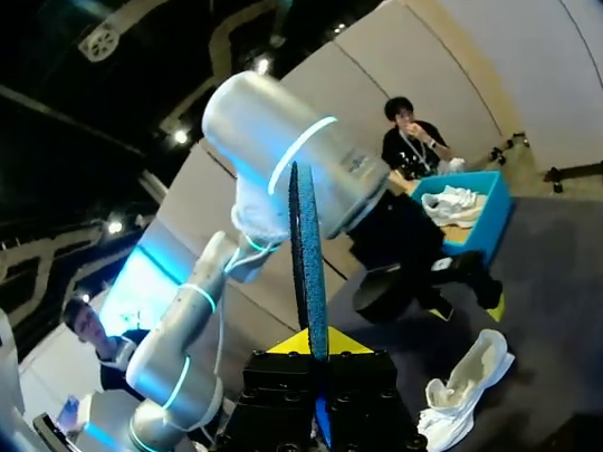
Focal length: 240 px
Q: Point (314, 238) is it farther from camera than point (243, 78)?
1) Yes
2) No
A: 2
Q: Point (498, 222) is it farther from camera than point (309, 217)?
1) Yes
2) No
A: 1
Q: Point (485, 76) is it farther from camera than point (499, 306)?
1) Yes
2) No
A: 1
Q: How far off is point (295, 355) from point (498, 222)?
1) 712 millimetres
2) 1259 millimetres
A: 1
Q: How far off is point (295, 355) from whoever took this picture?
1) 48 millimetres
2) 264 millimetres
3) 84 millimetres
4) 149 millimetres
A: 3
